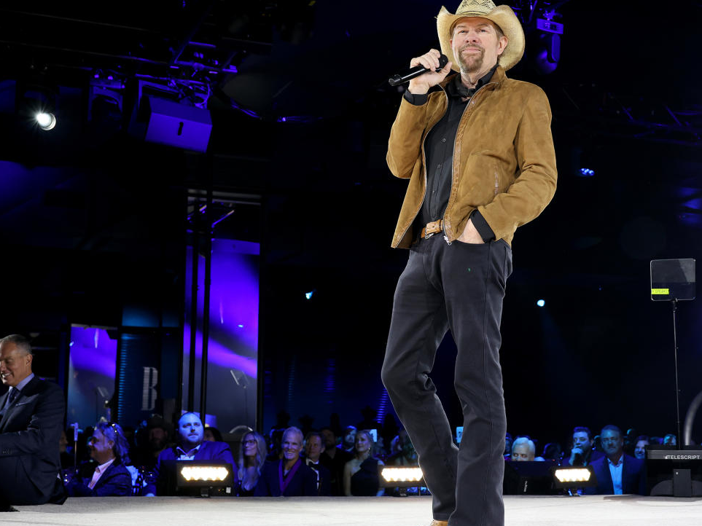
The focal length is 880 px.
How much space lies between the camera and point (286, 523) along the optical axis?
3139 mm

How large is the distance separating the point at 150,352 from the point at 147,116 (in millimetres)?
7046

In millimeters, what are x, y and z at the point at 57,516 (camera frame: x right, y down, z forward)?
(-1183, 1023, 3580)

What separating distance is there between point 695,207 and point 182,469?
9803mm

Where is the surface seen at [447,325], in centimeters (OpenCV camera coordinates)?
(26, 17, 237)

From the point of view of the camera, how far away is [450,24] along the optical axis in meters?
2.41

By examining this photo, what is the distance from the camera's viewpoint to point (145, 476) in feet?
24.9

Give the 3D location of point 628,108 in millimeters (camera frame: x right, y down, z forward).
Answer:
(3134, -1752, 9951)

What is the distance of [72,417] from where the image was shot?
13884mm

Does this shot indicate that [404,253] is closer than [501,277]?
No

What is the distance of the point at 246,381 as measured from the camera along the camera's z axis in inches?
419

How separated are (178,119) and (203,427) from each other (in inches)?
112

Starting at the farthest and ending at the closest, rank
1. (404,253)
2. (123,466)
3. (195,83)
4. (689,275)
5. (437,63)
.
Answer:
(404,253) > (195,83) > (123,466) > (689,275) > (437,63)

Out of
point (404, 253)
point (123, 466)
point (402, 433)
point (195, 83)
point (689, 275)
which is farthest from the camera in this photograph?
point (404, 253)

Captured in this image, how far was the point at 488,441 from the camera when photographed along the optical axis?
213cm

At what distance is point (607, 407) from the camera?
1593cm

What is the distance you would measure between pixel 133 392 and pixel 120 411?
37cm

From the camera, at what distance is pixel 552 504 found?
13.8 ft

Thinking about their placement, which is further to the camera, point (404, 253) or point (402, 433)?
point (404, 253)

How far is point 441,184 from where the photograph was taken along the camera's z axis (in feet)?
7.66

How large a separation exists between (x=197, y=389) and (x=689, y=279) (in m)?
7.29

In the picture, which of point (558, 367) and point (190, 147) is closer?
point (190, 147)

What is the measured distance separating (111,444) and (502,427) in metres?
5.45
